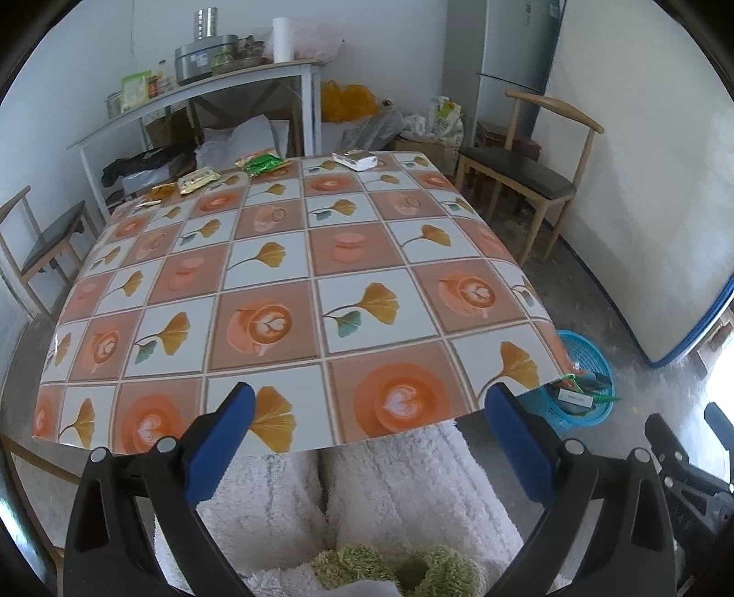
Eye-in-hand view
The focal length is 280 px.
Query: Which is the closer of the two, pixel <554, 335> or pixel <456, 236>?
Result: Pixel <554, 335>.
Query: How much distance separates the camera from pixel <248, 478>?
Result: 18.5 centimeters.
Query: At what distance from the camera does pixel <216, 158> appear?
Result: 113.9 centimeters.
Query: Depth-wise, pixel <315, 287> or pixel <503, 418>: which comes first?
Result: Pixel <503, 418>.
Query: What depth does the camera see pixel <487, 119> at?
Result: 136.5 centimeters.
